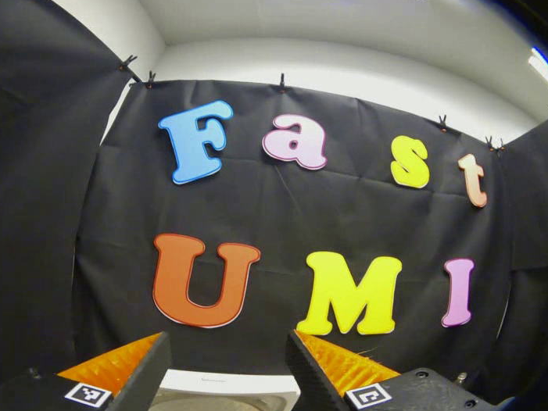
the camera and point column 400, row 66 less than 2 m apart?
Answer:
Yes
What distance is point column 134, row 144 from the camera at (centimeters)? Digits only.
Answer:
73.4
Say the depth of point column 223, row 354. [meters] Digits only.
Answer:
0.584
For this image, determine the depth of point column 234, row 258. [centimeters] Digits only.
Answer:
68.4
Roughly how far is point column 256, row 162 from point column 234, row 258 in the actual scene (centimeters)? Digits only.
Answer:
34.5
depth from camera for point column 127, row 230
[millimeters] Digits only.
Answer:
643
